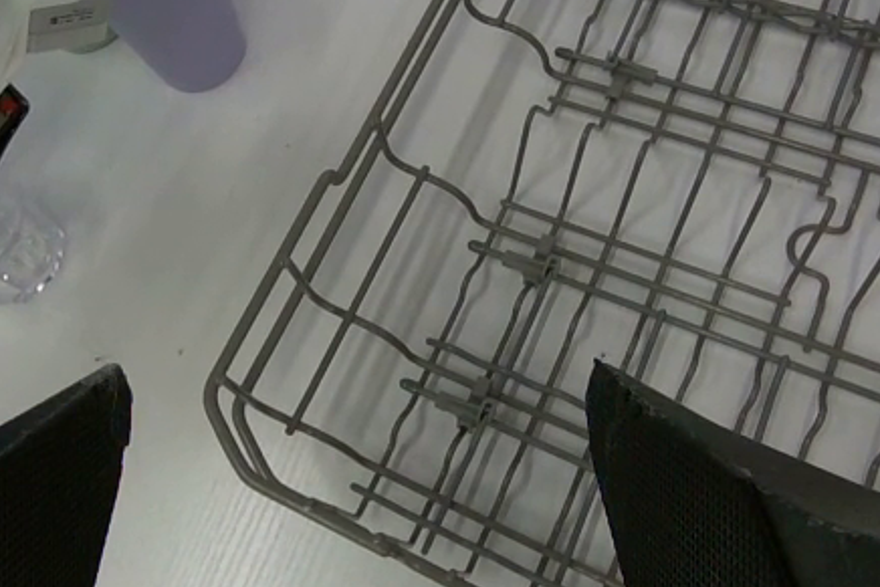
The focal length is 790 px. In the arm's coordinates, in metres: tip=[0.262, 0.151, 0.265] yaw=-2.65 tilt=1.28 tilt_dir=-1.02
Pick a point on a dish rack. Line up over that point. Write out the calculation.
Dish rack: pixel (683, 138)
Going straight down, the gripper lands at: (459, 524)
Error right in the image ≈ 0.131 m
Error up in the image ≈ 0.194 m
Image right, in the arm's axes = (cos(yaw), sin(yaw)) = (cos(-2.65), sin(-2.65)) = (-0.882, -0.472)
Image up, in the arm's axes = (-sin(yaw), cos(yaw)) = (0.472, -0.882)
Move = error right × image right + error up × image up = 0.131 × (-0.882, -0.472) + 0.194 × (0.472, -0.882) = (-0.024, -0.233) m
Target = tip + move = (0.262, 0.151) + (-0.024, -0.233) = (0.238, -0.082) m
Length of the move = √((-0.024)² + (-0.233)²) = 0.234 m
Lined up to begin with (within 0.02 m)? 0.234 ≥ 0.02, so no
